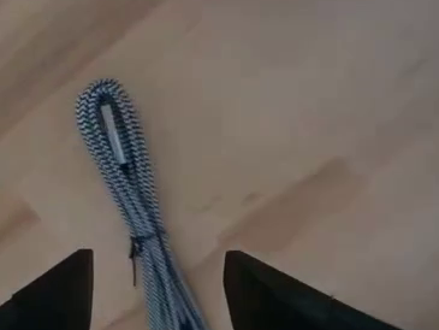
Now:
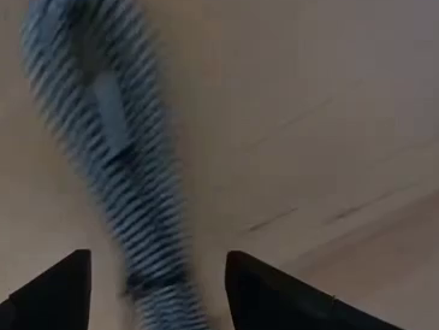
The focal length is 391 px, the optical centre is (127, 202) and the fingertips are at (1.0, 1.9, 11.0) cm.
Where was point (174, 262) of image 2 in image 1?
[156, 224]
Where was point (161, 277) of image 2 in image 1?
[153, 238]
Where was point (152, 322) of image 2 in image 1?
[148, 268]
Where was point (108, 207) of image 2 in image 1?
[116, 194]
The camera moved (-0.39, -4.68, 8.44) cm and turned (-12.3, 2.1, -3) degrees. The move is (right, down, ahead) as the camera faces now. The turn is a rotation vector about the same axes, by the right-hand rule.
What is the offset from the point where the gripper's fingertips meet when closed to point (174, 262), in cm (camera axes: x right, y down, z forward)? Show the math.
Same point in image 1: (156, 224)
Lens distortion: small
With the camera's turn undone = (156, 224) rotated by (12.3, -2.1, 3) degrees = (143, 141)
Disparity in y = 141 - 262 = -121 px
Pixels from centre = 141 - 202 = -61 px
Depth = (focal length * move down - pixels from centre * move ahead) / disparity = (391 * (-4.68) - (-61) * 8.44) / (-121) = (-1829.88 - (-514.84)) / (-121) = -1315.04 / (-121) = 10.9 cm
Right of the camera = (x - centre x) * depth / focal length = (174 - 127) * 10.9 / 391 = 1.3 cm
Down from the camera = (y - centre y) * depth / focal length = (262 - 202) * 10.9 / 391 = 1.7 cm
Offset = (right, down, depth) - fingertips = (1.3, 1.7, 10.9) - (1.0, 1.9, 11.0) = (0.3, -0.2, -0.1) cm
Would the fingertips close on that exact spot? yes
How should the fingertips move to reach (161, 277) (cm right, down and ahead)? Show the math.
Same point in image 1: (153, 238)
Lens distortion: small
With the camera's turn undone = (153, 238) rotated by (12.3, -2.1, 3) degrees = (139, 155)
Disparity in y = 155 - 277 = -122 px
Pixels from centre = 155 - 202 = -47 px
Depth = (focal length * move down - pixels from centre * move ahead) / disparity = (391 * (-4.68) - (-47) * 8.44) / (-122) = (-1829.88 - (-396.68)) / (-122) = -1433.2 / (-122) = 11.7 cm
Right of the camera = (x - centre x) * depth / focal length = (161 - 127) * 11.7 / 391 = 1.0 cm
Down from the camera = (y - centre y) * depth / focal length = (277 - 202) * 11.7 / 391 = 2.2 cm
Offset = (right, down, depth) - fingertips = (1.0, 2.2, 11.7) - (1.0, 1.9, 11.0) = (0.0, 0.3, 0.7) cm
Would the fingertips close on that exact spot? maybe
